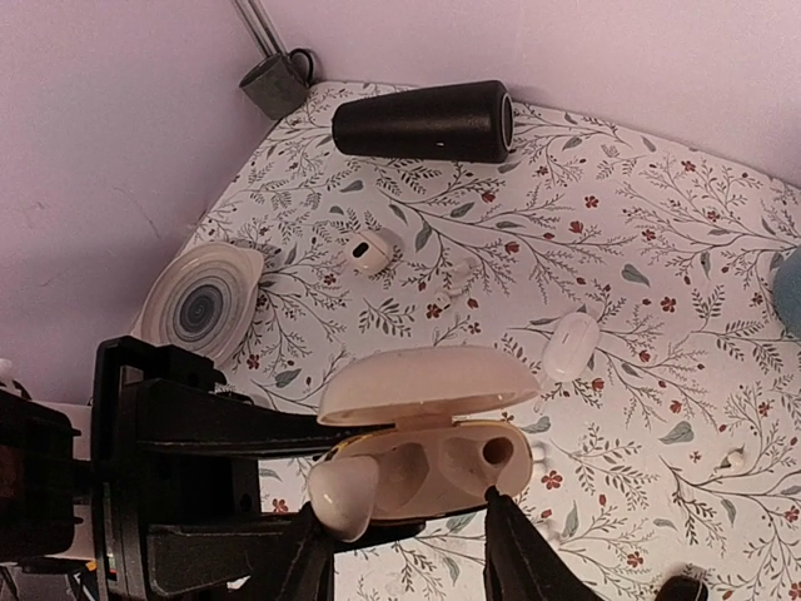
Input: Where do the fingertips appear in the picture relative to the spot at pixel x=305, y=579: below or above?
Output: Above.
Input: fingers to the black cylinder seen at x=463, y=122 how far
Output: Around 41.6 cm.
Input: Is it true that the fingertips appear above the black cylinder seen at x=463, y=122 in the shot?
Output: No.
